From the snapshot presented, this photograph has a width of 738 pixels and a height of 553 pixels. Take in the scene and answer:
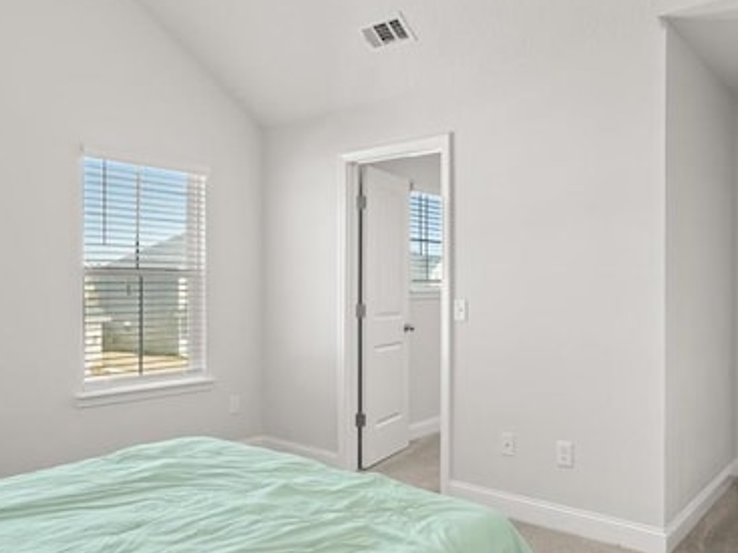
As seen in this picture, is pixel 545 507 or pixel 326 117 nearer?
pixel 545 507

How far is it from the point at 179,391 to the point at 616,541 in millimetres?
2610

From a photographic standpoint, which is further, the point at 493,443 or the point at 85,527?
the point at 493,443

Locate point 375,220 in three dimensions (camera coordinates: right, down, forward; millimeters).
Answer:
(32, -383, 4503)

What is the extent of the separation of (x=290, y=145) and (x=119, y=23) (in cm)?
133

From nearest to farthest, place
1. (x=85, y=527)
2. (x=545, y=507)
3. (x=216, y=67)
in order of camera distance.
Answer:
(x=85, y=527) → (x=545, y=507) → (x=216, y=67)

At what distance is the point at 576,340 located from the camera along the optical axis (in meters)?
3.33

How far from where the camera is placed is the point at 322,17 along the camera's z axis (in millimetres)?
3654

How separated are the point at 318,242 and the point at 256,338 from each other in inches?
34.0

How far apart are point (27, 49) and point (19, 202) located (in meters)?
0.82

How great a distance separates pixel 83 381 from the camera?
366cm

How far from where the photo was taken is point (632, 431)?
3.15 m

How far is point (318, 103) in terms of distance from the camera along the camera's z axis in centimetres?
430

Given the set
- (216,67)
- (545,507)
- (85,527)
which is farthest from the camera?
(216,67)

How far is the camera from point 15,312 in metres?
3.35

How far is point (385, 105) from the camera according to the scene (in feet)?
13.4

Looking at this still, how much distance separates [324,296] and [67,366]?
1.63m

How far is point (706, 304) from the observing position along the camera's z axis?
12.1ft

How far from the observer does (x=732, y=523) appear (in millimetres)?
3427

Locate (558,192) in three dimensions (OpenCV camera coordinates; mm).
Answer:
(939, -424, 3388)

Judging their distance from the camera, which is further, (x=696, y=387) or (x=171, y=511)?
(x=696, y=387)

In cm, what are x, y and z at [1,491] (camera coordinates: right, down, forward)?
(-112, 65, 194)

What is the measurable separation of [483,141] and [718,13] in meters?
1.19
